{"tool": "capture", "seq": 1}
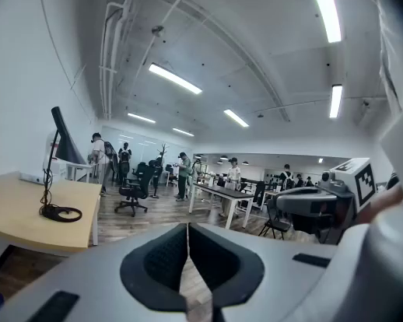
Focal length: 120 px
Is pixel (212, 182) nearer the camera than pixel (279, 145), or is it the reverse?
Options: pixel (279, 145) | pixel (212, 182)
pixel (212, 182)
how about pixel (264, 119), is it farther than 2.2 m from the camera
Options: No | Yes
Yes
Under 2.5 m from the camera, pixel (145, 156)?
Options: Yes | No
No
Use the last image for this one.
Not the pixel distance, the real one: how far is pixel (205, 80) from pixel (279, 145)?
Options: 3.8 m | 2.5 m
3.8 m
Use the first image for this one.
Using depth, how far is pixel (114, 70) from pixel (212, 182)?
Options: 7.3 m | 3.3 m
3.3 m
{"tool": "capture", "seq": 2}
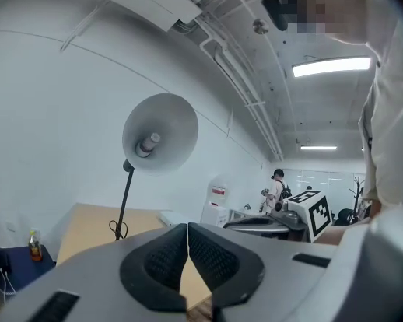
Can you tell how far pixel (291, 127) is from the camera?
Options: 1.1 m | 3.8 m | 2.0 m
3.8 m
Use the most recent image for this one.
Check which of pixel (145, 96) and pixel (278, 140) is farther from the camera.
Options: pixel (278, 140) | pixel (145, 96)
pixel (278, 140)
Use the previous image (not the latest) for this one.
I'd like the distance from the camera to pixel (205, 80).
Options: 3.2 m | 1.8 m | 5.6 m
3.2 m
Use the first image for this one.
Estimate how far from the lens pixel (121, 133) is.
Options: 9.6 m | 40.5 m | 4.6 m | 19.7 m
4.6 m
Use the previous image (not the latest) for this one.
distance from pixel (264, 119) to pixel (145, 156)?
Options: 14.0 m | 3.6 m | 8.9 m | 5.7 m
5.7 m
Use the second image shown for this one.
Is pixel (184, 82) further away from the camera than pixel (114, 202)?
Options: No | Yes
Yes
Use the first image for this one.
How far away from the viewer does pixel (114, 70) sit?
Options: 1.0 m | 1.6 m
1.6 m
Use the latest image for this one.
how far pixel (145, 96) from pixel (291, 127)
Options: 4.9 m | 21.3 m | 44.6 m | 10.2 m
4.9 m
